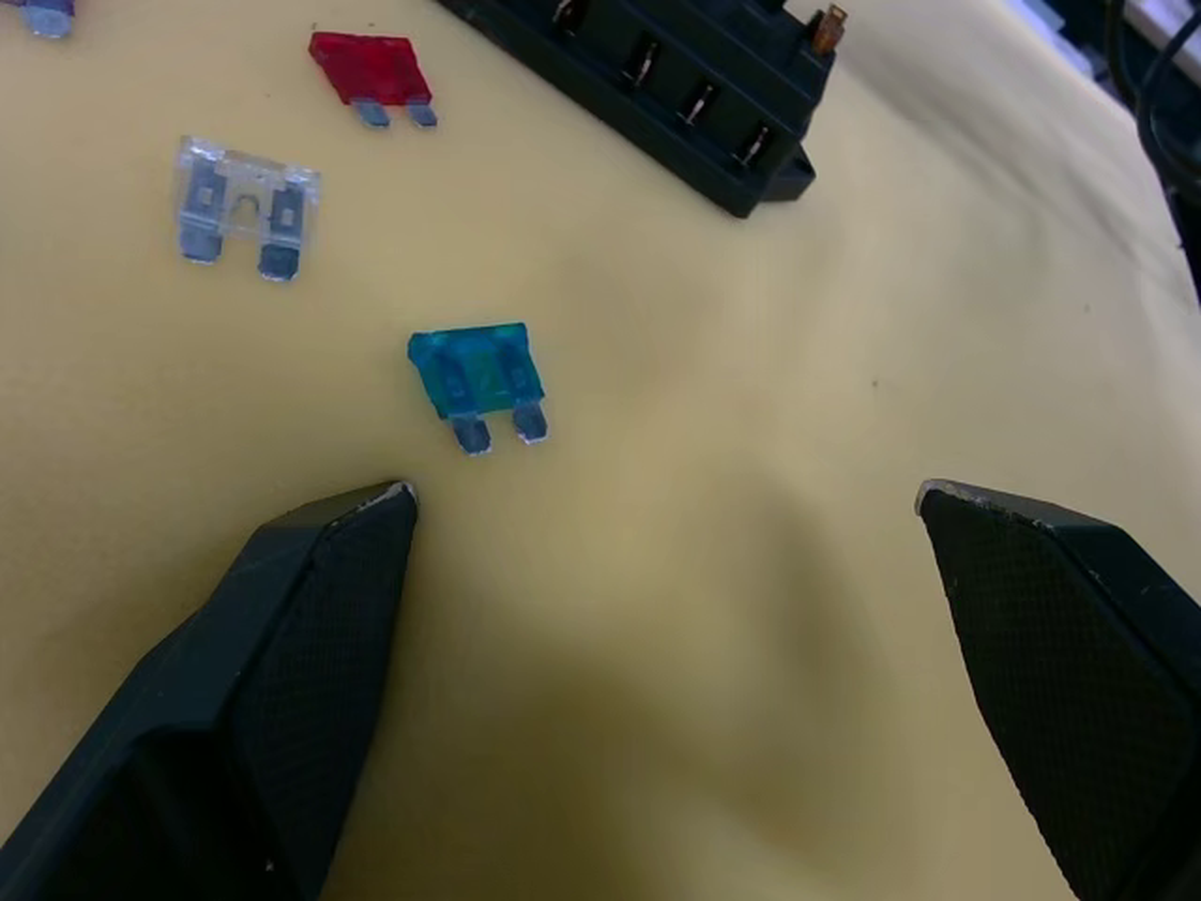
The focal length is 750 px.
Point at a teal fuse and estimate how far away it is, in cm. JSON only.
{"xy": [479, 372], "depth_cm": 10.9}
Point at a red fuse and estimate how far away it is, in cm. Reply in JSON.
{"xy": [372, 70], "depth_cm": 13.3}
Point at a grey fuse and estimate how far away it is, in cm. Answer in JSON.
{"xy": [248, 198], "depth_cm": 10.7}
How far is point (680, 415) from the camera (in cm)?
12.1
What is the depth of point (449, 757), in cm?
8.5
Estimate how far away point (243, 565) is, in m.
0.073
